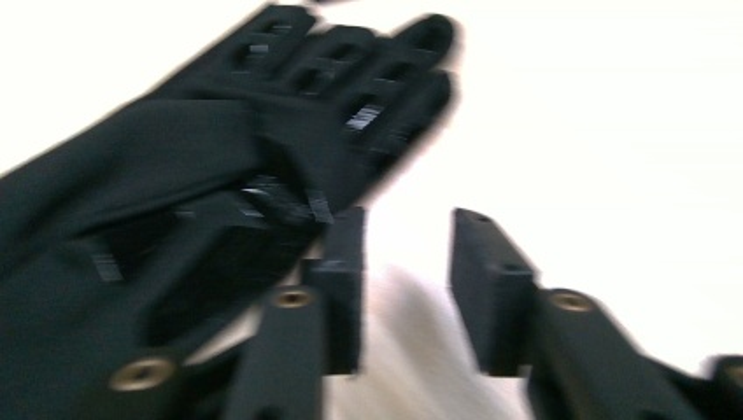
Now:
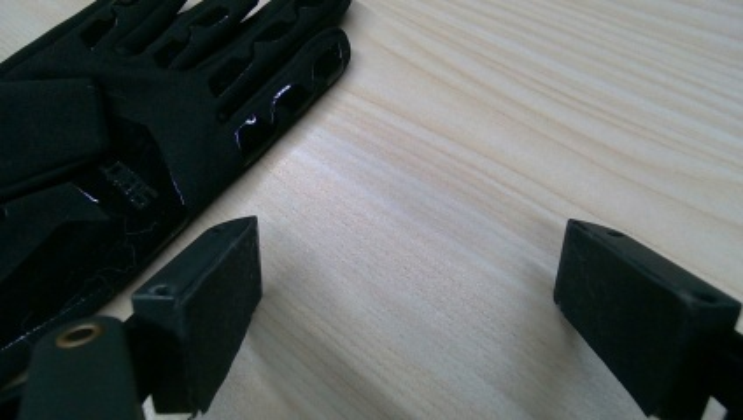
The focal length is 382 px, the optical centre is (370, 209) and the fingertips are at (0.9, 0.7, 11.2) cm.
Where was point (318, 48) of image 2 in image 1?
[428, 91]
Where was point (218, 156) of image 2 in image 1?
[346, 179]
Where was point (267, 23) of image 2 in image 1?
[386, 62]
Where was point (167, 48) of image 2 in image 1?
[304, 78]
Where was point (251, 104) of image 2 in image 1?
[375, 137]
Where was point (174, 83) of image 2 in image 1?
[309, 110]
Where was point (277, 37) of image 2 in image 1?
[395, 77]
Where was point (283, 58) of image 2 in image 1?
[402, 98]
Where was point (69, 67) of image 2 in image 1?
[221, 88]
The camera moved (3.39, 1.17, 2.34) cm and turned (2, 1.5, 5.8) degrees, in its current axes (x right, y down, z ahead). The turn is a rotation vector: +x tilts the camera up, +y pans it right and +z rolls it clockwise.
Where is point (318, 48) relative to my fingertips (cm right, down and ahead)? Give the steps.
In image 1: (428, 91)
Lens distortion: small
With the camera's turn undone = (428, 91) rotated by (-2, -1.5, -5.8) degrees = (406, 101)
Disparity in x = 406 - 318 = 88 px
Pixels from centre = 406 - 370 = 36 px
Depth = (focal length * move right - pixels from centre * move ahead) / disparity = (382 * 3.39 - 36 * 2.34) / 88 = (1294.98 - 84.24) / 88 = 1210.74 / 88 = 13.8 cm
Right of the camera = (x - centre x) * depth / focal length = (318 - 370) * 13.8 / 382 = -1.9 cm
Down from the camera = (y - centre y) * depth / focal length = (48 - 209) * 13.8 / 382 = -5.8 cm
From the fingertips = (right, down, depth) - fingertips = (-1.9, -5.8, 13.8) - (0.9, 0.7, 11.2) = (-2.8, -6.5, 2.6) cm
Between the fingers? no
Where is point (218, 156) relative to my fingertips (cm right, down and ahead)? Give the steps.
In image 1: (346, 179)
Lens distortion: small
With the camera's turn undone = (346, 179) rotated by (-2, -1.5, -5.8) degrees = (334, 195)
Disparity in x = 334 - 218 = 116 px
Pixels from centre = 334 - 370 = -36 px
Depth = (focal length * move right - pixels from centre * move ahead) / disparity = (382 * 3.39 - (-36) * 2.34) / 116 = (1294.98 - (-84.24)) / 116 = 1379.22 / 116 = 11.9 cm
Right of the camera = (x - centre x) * depth / focal length = (218 - 370) * 11.9 / 382 = -4.7 cm
Down from the camera = (y - centre y) * depth / focal length = (156 - 209) * 11.9 / 382 = -1.7 cm
From the fingertips = (right, down, depth) - fingertips = (-4.7, -1.7, 11.9) - (0.9, 0.7, 11.2) = (-5.6, -2.4, 0.7) cm
Between the fingers? no
